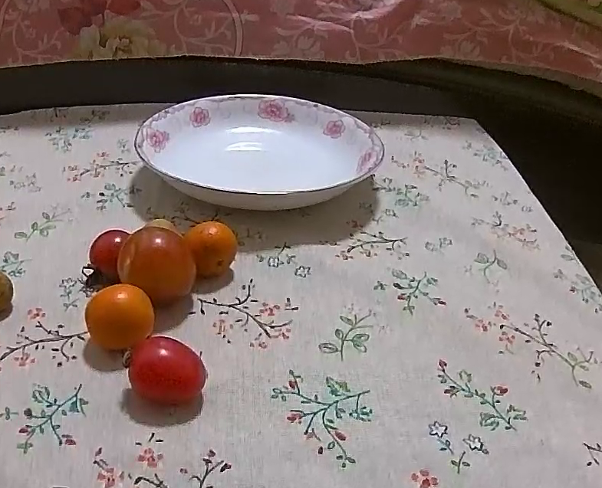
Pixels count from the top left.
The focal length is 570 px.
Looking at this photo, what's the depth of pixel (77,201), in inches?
Somewhere near 15.0 in.
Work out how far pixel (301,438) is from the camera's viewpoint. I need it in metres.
0.234 m.
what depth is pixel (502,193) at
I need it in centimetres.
Pixel (502,193) sits about 44.7 cm away.
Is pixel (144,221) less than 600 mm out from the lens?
yep
